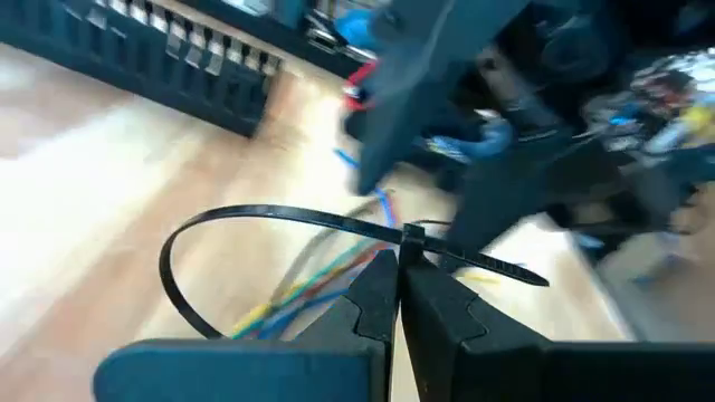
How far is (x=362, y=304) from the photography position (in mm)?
70

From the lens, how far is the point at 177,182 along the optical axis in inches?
7.97

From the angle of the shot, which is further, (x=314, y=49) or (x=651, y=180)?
(x=314, y=49)

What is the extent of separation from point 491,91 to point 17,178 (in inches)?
8.33

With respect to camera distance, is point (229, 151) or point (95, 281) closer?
point (95, 281)

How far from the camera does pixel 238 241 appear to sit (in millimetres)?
189

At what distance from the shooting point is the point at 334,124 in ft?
1.135

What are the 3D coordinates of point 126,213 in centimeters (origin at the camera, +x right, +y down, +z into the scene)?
(-11.2, 0.5, 17.3)

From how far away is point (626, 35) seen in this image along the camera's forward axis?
0.417ft

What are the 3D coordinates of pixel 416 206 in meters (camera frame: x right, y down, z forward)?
(0.046, 0.002, 0.296)

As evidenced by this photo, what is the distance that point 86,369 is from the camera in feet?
0.394

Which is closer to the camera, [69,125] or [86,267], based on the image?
[86,267]

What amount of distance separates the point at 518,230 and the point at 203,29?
1.047 ft

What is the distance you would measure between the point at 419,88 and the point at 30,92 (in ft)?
0.758

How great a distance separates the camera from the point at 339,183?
27.2cm

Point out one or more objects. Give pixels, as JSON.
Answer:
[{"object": "zip tie", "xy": [277, 211]}, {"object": "cables", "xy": [317, 279]}]

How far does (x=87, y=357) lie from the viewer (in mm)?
123

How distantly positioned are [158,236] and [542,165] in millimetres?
170
